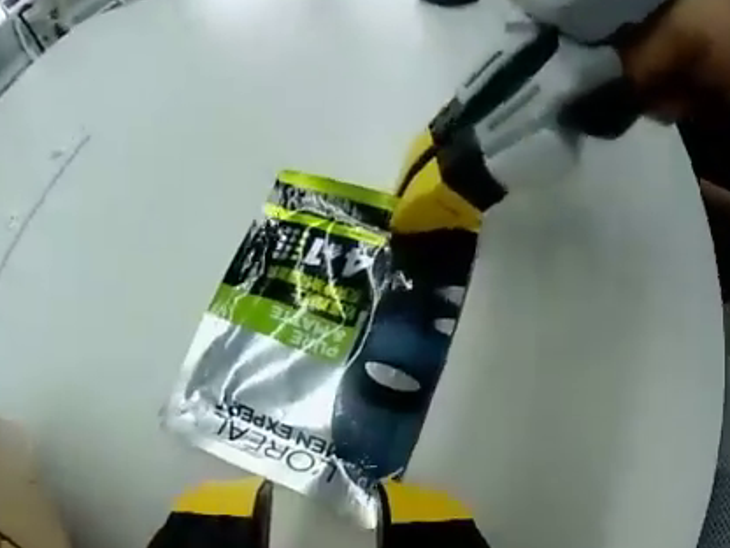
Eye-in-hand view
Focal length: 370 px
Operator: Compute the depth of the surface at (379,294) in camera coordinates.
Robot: 0.182 meters
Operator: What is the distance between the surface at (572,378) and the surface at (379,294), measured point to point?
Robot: 0.109 meters
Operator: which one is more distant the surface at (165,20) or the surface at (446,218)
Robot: The surface at (165,20)
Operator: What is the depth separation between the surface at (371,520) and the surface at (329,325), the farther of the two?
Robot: 0.041 meters
